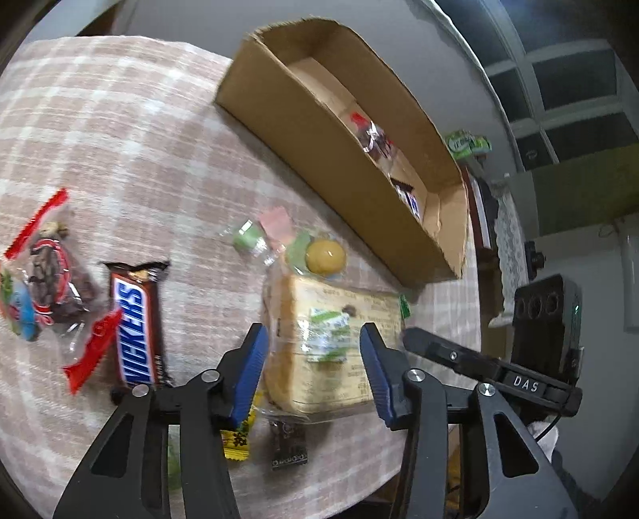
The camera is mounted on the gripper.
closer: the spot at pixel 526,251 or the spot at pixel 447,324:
spot at pixel 447,324
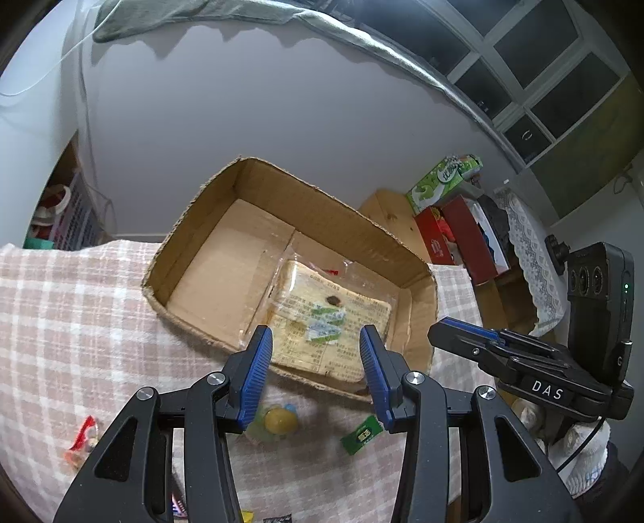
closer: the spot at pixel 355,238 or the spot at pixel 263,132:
spot at pixel 355,238
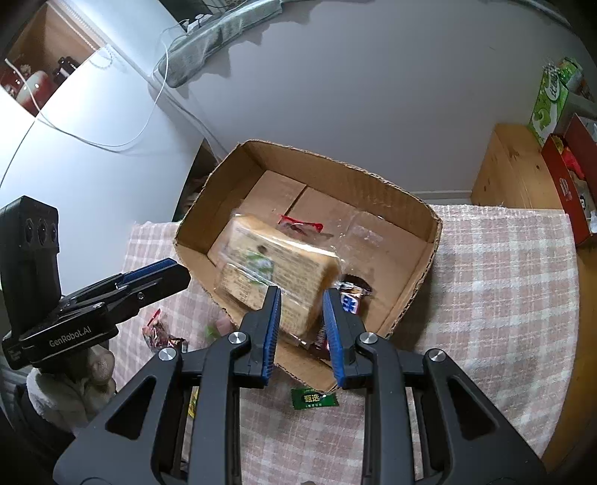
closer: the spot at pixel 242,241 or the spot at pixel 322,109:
spot at pixel 242,241
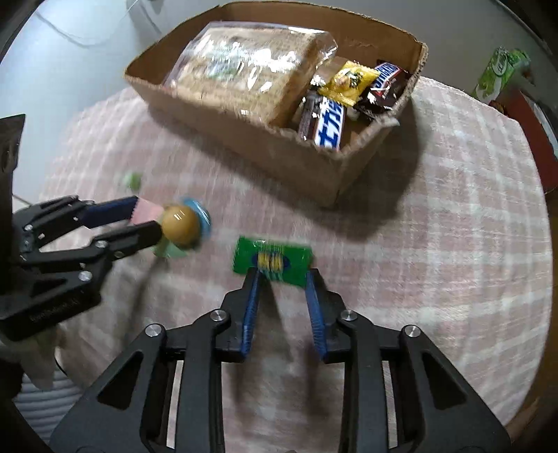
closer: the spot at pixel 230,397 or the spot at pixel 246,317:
spot at pixel 246,317
